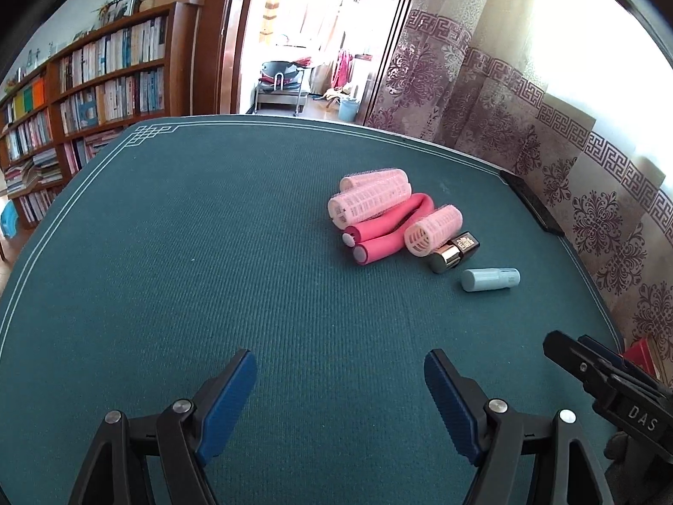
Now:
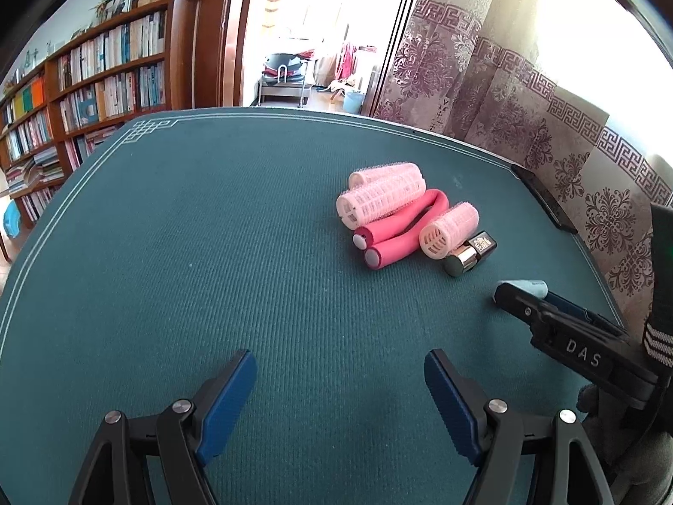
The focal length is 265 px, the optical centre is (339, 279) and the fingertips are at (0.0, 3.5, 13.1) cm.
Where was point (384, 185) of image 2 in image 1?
[372, 189]
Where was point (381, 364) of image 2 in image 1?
[369, 353]
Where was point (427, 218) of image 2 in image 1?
[412, 219]
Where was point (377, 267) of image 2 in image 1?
[365, 262]
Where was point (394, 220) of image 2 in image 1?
[381, 221]
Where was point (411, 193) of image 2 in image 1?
[397, 196]
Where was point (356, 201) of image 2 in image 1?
[346, 203]
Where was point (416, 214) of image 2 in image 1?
[403, 216]
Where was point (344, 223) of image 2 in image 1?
[335, 223]
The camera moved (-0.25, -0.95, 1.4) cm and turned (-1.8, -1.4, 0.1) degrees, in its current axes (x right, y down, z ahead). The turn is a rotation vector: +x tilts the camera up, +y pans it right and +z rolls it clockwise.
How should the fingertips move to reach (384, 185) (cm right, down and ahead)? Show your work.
Match in image 1: (372, 189)
Lens distortion: small
Without the rotation = (372, 189) rotated by (1.8, 1.4, -0.1) degrees = (379, 179)
Disparity in y = 179 - 185 = -6 px, too small to triangulate
Depth by eye ≈ 18.5 cm
Right of the camera ≈ 3.3 cm
Down from the camera ≈ -6.9 cm
From the fingertips = (right, down, depth) - fingertips = (3.3, -6.9, 18.5) - (0.0, 3.5, 13.1) = (3.3, -10.4, 5.4) cm
Between the fingers? no
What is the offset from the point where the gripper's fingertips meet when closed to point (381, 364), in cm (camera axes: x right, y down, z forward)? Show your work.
Match in image 1: (369, 353)
Lens distortion: too large to triangulate
Depth by eye ≈ 14.3 cm
Right of the camera ≈ 2.4 cm
Down from the camera ≈ 4.9 cm
From the fingertips = (right, down, depth) - fingertips = (2.4, 4.9, 14.3) - (0.0, 3.5, 13.1) = (2.4, 1.4, 1.2) cm
Between the fingers? maybe
